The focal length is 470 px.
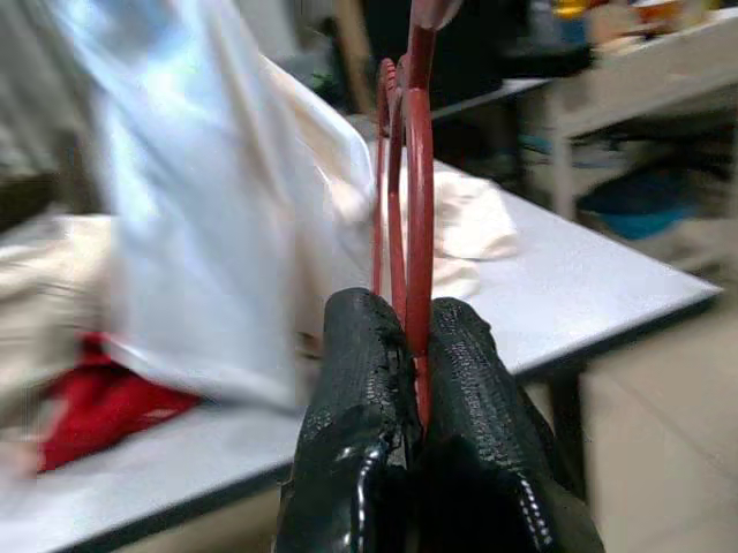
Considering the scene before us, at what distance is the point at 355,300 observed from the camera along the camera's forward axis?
0.081m

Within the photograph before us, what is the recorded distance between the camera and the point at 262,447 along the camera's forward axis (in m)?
0.257

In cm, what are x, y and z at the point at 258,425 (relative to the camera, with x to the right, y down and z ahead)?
(-6.4, 8.9, 27.3)

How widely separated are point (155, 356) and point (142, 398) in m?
0.045

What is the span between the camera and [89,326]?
0.352 metres

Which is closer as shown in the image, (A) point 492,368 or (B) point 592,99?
(A) point 492,368

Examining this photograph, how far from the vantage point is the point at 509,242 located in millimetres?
386

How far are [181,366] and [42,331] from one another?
136 millimetres

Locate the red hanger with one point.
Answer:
(406, 173)

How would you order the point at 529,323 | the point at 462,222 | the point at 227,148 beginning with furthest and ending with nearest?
the point at 462,222, the point at 529,323, the point at 227,148

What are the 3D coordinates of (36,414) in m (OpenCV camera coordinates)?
(-0.230, 0.098, 0.325)

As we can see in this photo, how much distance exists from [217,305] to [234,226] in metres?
0.050

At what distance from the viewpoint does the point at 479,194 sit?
47.1cm

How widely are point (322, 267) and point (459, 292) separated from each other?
128 mm

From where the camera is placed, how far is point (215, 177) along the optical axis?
220 mm

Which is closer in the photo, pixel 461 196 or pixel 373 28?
pixel 461 196

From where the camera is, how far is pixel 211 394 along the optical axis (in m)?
0.293

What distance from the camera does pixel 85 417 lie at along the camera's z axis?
0.963 ft
